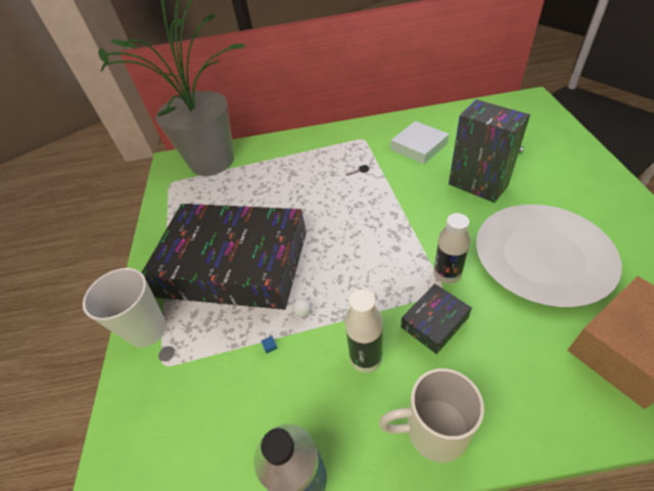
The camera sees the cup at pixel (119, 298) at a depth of 62 cm.
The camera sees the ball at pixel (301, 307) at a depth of 62 cm.
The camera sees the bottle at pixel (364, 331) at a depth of 49 cm.
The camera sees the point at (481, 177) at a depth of 74 cm.
